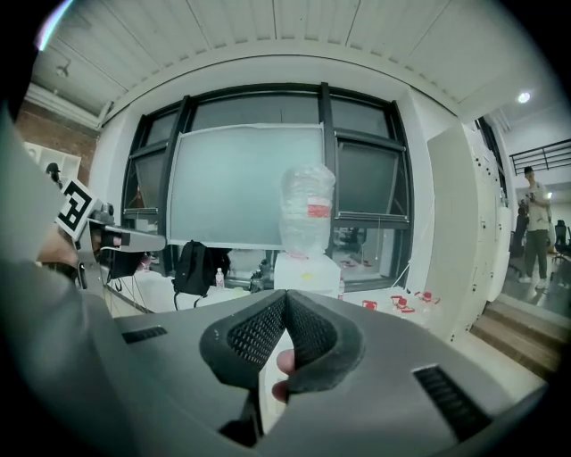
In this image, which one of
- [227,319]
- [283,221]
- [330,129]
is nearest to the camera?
[227,319]

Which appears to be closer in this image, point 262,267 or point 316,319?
point 316,319

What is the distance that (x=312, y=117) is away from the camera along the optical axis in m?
1.22

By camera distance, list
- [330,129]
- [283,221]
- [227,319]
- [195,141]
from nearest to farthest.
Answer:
[227,319], [283,221], [330,129], [195,141]

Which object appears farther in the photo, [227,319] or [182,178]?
[182,178]

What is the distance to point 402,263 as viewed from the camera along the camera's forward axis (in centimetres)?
115.0

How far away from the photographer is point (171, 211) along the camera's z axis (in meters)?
1.27

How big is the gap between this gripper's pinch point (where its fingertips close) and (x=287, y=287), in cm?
51.9

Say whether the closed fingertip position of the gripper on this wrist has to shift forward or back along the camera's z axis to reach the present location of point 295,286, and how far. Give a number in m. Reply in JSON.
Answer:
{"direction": "forward", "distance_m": 0.462}

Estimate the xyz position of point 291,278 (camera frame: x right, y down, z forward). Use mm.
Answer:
(24, 241, 569)

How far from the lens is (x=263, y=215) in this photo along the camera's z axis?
123.3cm

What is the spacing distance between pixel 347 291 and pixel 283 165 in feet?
4.45

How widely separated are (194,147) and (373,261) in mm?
2385

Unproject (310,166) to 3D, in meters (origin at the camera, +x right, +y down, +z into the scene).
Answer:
(0.112, -0.268, 0.587)

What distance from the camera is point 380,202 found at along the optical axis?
1.24 meters

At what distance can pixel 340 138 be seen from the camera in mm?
1129

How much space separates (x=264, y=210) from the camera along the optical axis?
48.44 inches

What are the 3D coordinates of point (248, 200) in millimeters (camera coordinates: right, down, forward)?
(-351, -227, 1228)

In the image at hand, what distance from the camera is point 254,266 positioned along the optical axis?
52.40 inches

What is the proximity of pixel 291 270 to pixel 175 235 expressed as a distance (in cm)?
146.1

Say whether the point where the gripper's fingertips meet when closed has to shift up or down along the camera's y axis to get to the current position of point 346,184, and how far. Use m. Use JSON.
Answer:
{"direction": "up", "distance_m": 0.439}

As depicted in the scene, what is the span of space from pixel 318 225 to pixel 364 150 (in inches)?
46.63

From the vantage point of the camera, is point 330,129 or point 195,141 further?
point 195,141

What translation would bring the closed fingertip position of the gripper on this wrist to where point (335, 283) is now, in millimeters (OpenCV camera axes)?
(238, 219, 465)

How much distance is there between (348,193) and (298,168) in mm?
809

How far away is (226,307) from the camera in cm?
6.6

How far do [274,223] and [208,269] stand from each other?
2.441ft
